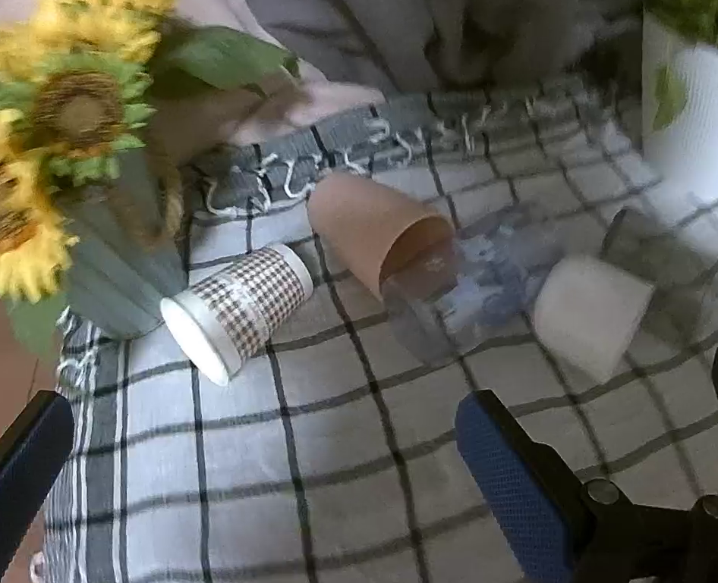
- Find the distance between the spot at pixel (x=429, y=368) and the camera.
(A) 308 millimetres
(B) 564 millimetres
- A
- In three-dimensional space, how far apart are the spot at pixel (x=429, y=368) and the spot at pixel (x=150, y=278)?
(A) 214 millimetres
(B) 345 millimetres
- A
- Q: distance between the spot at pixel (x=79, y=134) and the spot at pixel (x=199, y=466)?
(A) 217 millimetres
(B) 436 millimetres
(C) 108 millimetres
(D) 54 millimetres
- A
